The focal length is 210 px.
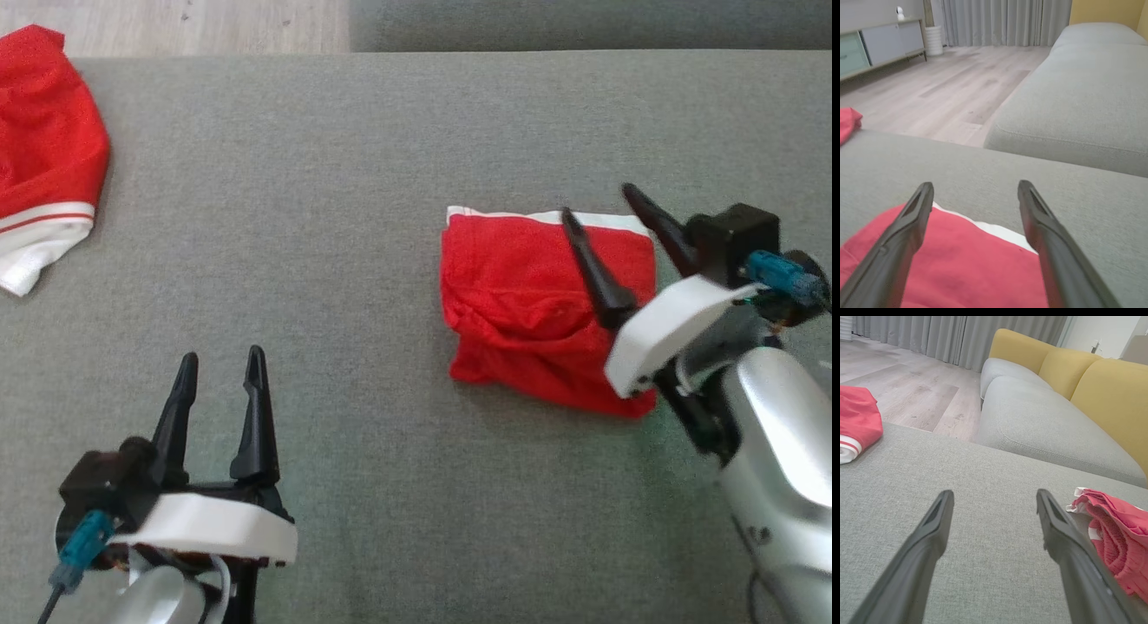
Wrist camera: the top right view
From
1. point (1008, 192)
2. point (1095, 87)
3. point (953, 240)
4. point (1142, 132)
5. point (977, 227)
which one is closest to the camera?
point (953, 240)

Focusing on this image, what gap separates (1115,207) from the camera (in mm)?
255

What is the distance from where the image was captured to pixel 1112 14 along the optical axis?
2.176m

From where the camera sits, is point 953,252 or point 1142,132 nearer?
point 953,252

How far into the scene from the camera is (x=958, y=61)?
2.712 metres

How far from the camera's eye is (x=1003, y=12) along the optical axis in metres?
3.263

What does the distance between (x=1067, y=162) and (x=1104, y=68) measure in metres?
0.473

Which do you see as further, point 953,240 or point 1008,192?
point 1008,192

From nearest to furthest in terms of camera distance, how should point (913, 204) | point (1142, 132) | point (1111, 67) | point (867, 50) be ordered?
point (913, 204), point (1142, 132), point (1111, 67), point (867, 50)

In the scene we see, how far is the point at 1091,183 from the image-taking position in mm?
296

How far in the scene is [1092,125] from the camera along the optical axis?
47.8 centimetres

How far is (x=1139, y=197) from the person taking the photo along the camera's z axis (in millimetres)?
272

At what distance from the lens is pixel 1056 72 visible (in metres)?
0.776

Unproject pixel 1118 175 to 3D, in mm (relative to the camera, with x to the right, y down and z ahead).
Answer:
(179, 31, 321)

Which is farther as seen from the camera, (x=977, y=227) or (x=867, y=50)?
(x=867, y=50)

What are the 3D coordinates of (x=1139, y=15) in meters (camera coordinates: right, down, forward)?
(1.311, -1.256, 2.072)

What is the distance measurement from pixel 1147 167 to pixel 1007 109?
33.5 cm

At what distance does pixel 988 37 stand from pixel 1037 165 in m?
3.701

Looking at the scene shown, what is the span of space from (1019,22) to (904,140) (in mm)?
3447

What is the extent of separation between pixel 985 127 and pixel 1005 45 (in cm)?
273.8

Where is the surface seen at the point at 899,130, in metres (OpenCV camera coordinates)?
(-0.572, -0.146, 1.247)

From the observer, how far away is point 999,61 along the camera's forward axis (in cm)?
261.2

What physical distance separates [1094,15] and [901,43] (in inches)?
80.67
